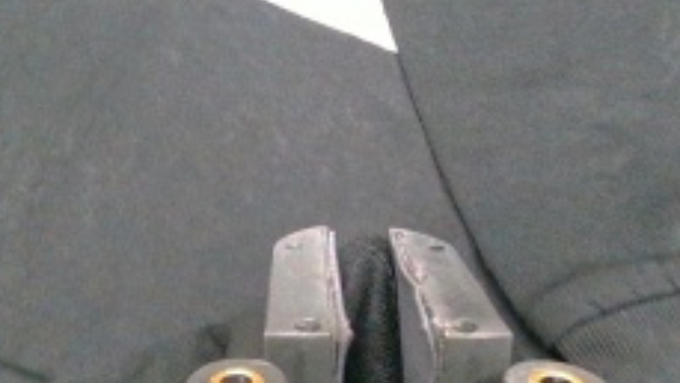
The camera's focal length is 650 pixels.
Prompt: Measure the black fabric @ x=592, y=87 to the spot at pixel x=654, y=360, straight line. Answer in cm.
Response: The straight-line distance between the black fabric @ x=592, y=87 and the spot at pixel x=654, y=360 is 7.9 cm.

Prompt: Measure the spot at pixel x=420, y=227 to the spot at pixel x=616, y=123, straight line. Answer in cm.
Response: The straight-line distance between the spot at pixel x=420, y=227 and the spot at pixel x=616, y=123 is 6.1 cm.

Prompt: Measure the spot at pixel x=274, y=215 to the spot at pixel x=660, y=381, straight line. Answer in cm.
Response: The straight-line distance between the spot at pixel x=274, y=215 and the spot at pixel x=660, y=381 is 8.5 cm.

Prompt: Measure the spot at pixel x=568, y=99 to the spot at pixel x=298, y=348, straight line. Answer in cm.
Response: The straight-line distance between the spot at pixel x=568, y=99 and the spot at pixel x=298, y=348 is 12.0 cm.

